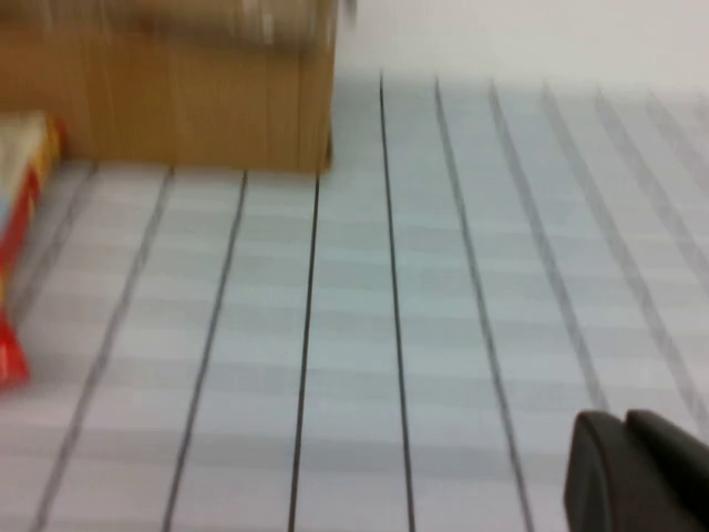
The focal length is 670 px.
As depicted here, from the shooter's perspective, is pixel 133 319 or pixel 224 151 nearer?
pixel 133 319

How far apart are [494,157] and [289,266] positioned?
0.20 metres

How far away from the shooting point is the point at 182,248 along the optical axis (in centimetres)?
38.5

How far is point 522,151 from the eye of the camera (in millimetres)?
506

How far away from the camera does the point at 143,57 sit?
15.27 inches

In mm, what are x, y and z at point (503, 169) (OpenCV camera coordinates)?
(109, -81, 484)

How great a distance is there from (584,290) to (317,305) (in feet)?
0.51

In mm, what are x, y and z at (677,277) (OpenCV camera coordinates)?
(194, -2, 405)

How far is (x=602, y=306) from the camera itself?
14.96 inches

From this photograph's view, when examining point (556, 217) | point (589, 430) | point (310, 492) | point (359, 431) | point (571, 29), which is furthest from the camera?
point (571, 29)

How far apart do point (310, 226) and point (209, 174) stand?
8.4 centimetres

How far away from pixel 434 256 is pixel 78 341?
0.659ft

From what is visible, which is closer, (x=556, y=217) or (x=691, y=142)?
(x=556, y=217)

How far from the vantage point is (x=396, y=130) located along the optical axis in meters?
0.52

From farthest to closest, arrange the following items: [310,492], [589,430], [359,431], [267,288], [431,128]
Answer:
[431,128], [267,288], [359,431], [310,492], [589,430]

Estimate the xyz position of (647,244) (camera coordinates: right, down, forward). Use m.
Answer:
(0.187, -0.023, 0.430)

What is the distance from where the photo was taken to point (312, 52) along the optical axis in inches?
15.34

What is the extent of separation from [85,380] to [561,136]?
1.294ft

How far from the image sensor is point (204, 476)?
0.910 feet

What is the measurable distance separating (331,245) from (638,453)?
310mm

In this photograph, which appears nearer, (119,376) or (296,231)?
(119,376)

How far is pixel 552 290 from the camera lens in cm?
38.6

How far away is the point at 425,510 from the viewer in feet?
0.90
